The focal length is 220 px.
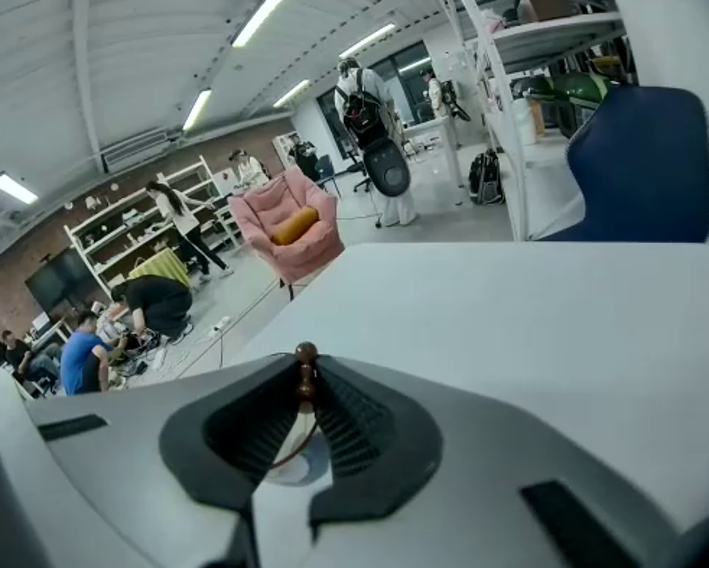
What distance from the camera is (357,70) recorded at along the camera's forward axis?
127.0cm

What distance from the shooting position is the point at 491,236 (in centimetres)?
137.5

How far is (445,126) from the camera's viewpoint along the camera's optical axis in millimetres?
1540

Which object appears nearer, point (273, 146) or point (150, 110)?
point (150, 110)

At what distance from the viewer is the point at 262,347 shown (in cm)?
29.8

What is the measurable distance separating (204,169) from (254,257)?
300.0 cm

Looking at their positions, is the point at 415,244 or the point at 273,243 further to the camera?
the point at 273,243

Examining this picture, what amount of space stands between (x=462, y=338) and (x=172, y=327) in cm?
225.3

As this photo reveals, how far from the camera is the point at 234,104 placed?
3371mm

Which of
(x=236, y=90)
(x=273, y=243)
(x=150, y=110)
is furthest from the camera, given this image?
(x=236, y=90)

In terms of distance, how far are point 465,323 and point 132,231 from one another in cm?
492.8

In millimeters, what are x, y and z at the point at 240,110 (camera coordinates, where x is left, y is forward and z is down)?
(2602, 3745, -4114)

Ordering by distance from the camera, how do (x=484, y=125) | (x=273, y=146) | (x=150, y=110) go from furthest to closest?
1. (x=273, y=146)
2. (x=484, y=125)
3. (x=150, y=110)

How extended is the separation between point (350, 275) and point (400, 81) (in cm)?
595.7

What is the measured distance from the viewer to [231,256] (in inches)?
129.56

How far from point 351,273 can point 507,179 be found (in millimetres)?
1857

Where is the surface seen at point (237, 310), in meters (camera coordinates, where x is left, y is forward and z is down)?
(1.035, 1.792, 0.259)

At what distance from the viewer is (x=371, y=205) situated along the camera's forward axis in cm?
274.6

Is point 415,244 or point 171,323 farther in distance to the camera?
point 171,323

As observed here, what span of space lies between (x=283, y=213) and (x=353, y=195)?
7.261 feet

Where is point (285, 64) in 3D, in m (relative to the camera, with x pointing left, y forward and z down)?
(1.157, 2.793, -4.182)

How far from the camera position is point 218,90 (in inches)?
98.72

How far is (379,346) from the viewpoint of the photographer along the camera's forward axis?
245 millimetres
